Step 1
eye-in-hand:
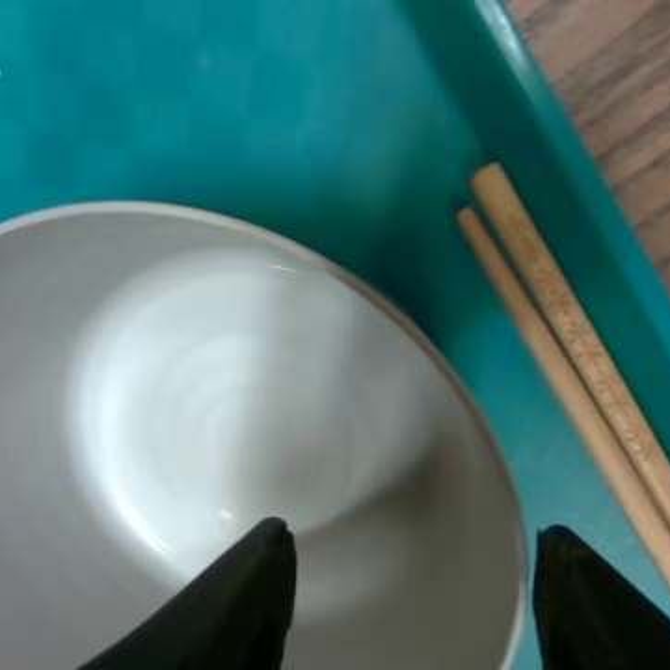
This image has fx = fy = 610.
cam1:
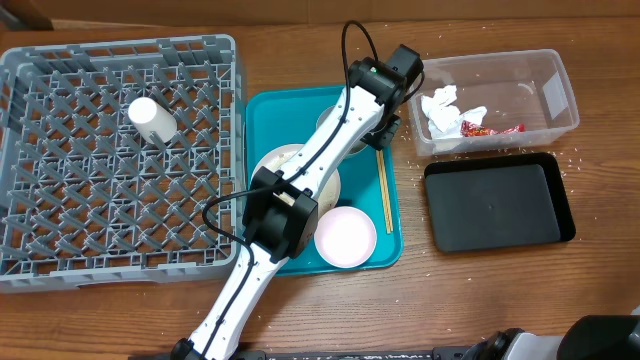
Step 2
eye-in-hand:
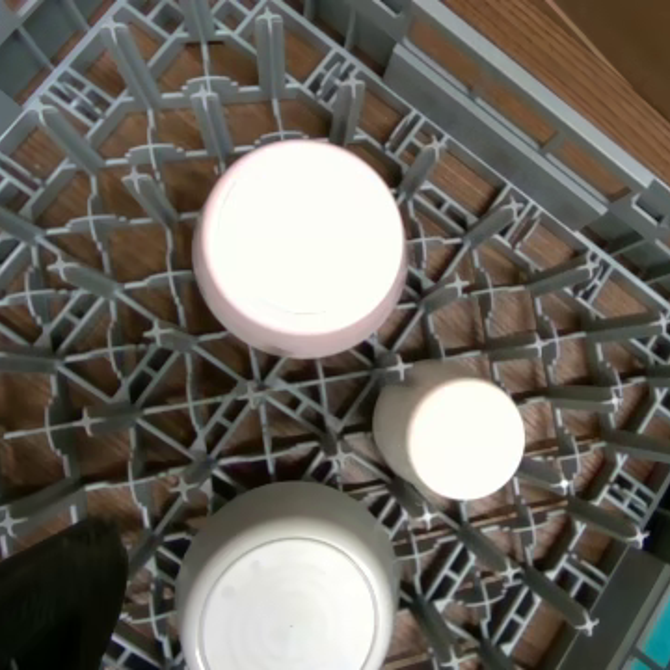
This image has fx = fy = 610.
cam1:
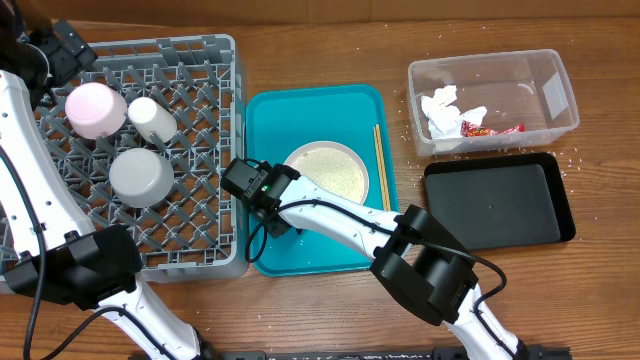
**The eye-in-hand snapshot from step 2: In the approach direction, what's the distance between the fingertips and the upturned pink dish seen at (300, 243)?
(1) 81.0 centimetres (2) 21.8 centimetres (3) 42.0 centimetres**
2

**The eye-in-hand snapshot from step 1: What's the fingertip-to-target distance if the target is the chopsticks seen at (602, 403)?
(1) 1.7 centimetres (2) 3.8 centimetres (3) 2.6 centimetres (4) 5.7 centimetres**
4

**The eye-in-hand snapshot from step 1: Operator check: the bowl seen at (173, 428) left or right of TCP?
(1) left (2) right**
1

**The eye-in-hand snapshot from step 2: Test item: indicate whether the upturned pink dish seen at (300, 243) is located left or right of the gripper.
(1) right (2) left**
2

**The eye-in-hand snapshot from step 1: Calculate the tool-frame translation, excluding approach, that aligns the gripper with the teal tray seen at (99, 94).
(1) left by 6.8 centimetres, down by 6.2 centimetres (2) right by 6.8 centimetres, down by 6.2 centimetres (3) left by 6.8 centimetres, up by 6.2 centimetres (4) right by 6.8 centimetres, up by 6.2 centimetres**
3

